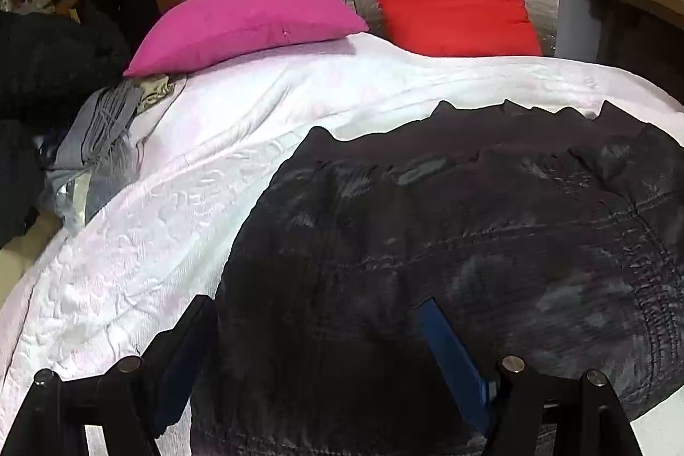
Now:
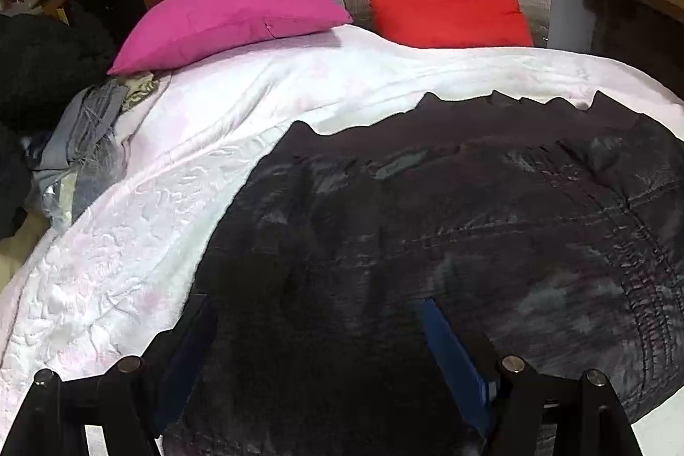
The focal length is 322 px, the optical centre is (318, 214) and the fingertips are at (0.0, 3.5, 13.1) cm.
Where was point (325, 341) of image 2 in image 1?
[350, 341]
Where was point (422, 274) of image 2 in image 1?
[446, 275]
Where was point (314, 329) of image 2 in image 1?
[339, 329]
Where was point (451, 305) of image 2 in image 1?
[468, 306]
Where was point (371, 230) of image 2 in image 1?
[395, 233]
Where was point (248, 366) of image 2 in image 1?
[280, 364]
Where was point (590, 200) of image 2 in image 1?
[601, 206]
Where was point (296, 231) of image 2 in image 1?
[321, 235]
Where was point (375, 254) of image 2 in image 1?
[401, 256]
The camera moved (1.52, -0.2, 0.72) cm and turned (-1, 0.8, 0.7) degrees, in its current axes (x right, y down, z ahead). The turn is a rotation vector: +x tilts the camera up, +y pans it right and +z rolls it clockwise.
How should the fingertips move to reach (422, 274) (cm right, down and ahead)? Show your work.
Same point in image 1: (446, 275)
Lens distortion: too large to triangulate
Estimated depth ~ 16.9 cm
Right of the camera ~ 5.7 cm
Down from the camera ~ 3.3 cm
Offset = (right, down, depth) - fingertips = (5.7, 3.3, 16.9) - (0.0, 3.5, 13.1) = (5.7, -0.2, 3.8) cm
Is that point where the fingertips would close? no
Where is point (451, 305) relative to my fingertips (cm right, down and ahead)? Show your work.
Same point in image 1: (468, 306)
Lens distortion: too large to triangulate
Estimated depth ~ 14.9 cm
Right of the camera ~ 6.8 cm
Down from the camera ~ 4.6 cm
Offset = (right, down, depth) - fingertips = (6.8, 4.6, 14.9) - (0.0, 3.5, 13.1) = (6.8, 1.1, 1.8) cm
Is that point where the fingertips would close? no
